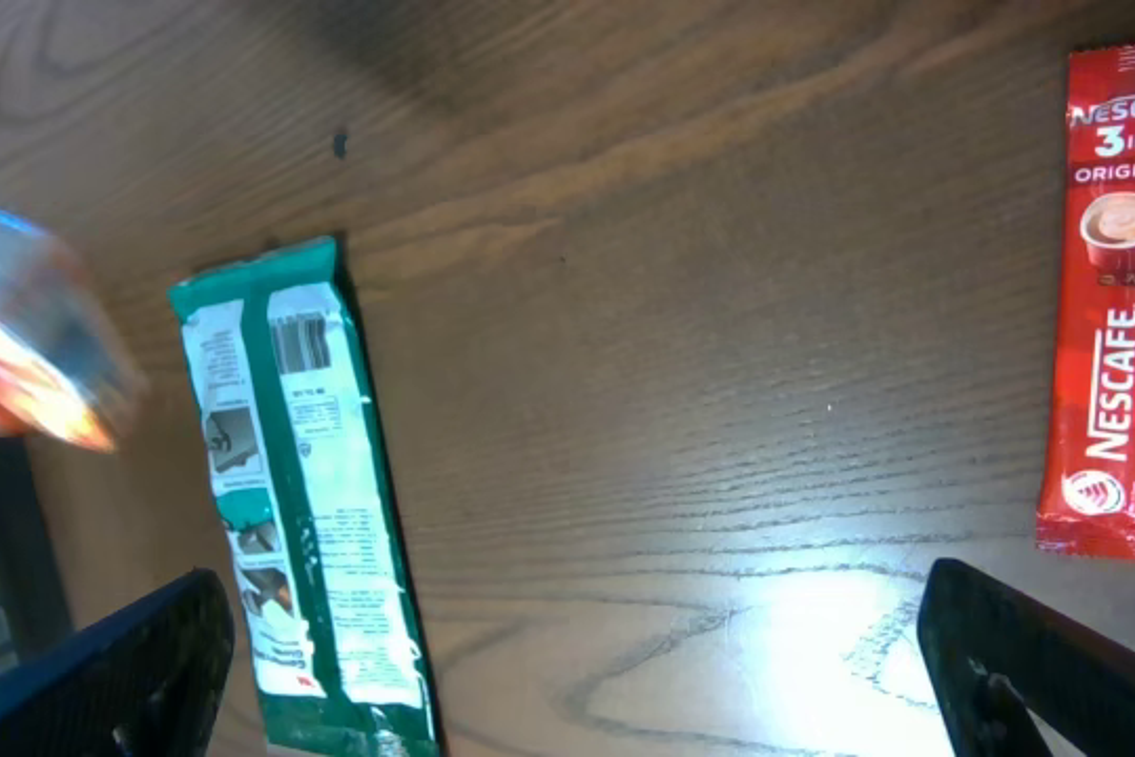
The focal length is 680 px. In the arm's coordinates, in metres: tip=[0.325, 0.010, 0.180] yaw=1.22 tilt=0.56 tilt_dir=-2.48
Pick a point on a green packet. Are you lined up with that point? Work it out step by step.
Green packet: pixel (278, 366)
Where the gripper would land: (802, 405)
Error right in the picture ≈ -0.276 m
Error up in the picture ≈ 0.000 m
Picture right, in the arm's axes = (cos(yaw), sin(yaw)) = (cos(1.22), sin(1.22)) = (0.344, 0.939)
Picture up, in the arm's axes = (-sin(yaw), cos(yaw)) = (-0.939, 0.344)
Move = error right × picture right + error up × picture up = -0.276 × (0.344, 0.939) + 0.000 × (-0.939, 0.344) = (-0.095, -0.259) m
Goal = tip + move = (0.325, 0.010) + (-0.095, -0.259) = (0.230, -0.249) m
Length of the move = √((-0.095)² + (-0.259)²) = 0.276 m
Lined up (within 0.02 m)? 0.276 ≥ 0.02, so no
